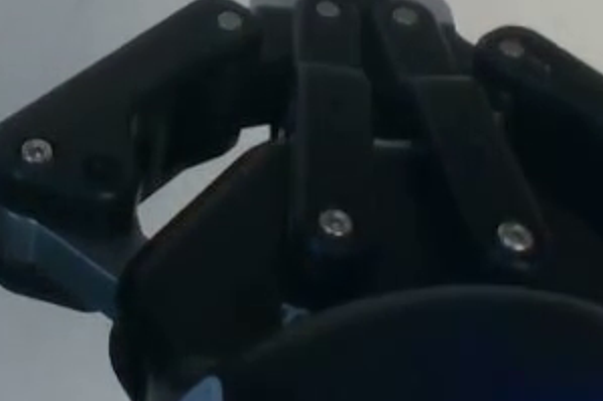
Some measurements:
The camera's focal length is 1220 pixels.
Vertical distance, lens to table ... 43.0 cm
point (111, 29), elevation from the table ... 0.0 cm
